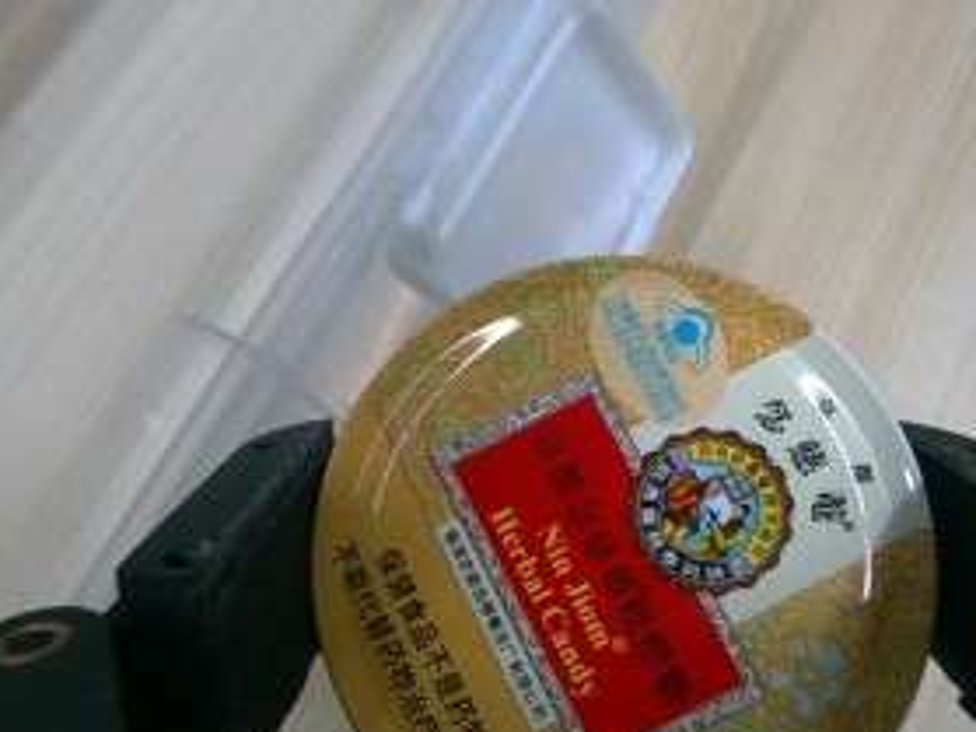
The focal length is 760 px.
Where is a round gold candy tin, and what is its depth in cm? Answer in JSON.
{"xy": [627, 537], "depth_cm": 7.7}
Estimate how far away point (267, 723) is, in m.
0.074
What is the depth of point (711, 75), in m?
0.240
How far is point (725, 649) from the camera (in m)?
0.076
